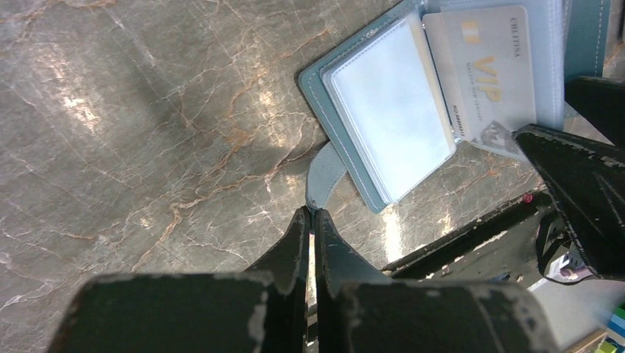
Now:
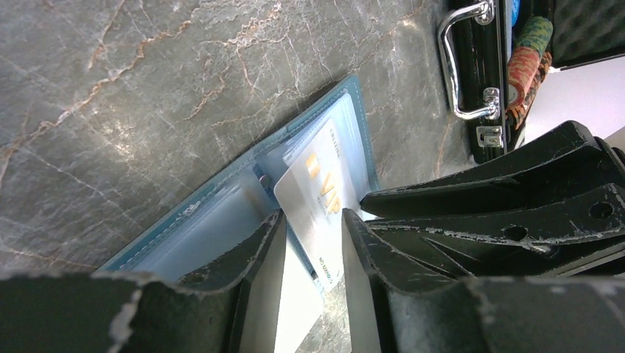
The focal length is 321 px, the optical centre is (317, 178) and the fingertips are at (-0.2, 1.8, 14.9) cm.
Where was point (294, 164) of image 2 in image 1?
[447, 14]
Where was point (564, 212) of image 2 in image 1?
out of view
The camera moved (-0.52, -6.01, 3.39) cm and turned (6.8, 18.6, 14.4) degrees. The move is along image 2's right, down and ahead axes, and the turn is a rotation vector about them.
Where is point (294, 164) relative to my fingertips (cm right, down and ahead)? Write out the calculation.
Match in image 1: (447, 14)
Lens distortion: small
Without the rotation = (447, 14) rotated by (-6.8, -18.6, -14.4) degrees = (299, 55)
Shift in y = 55 - 164 = -109 px
Pixels from centre = 55 - 178 = -123 px
Depth = (focal length · move down - pixels from centre · move ahead) / shift = (321 · (-6.01) - (-123) · 3.39) / (-109) = (-1929.21 - (-416.97)) / (-109) = -1512.24 / (-109) = 13.9 cm
Right of the camera = (x - centre x) · depth / focal length = (294 - 317) · 13.9 / 321 = -1.0 cm
Down from the camera = (y - centre y) · depth / focal length = (164 - 178) · 13.9 / 321 = -0.6 cm
From the fingertips = (right, down, depth) - fingertips = (-1.0, -0.6, 13.9) - (-0.2, 1.8, 14.9) = (-0.8, -2.4, -1.0) cm
Would closing now pinch that exact spot? no
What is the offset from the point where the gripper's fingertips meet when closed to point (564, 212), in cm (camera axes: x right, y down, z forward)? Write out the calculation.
Match in image 1: out of view, so can't triangulate
Estimated depth ≈ 14.1 cm
Right of the camera ≈ 11.0 cm
Down from the camera ≈ 1.6 cm
From the fingertips = (right, down, depth) - fingertips = (11.0, 1.6, 14.1) - (-0.2, 1.8, 14.9) = (11.2, -0.2, -0.8) cm
Would closing now pinch that exact spot? no
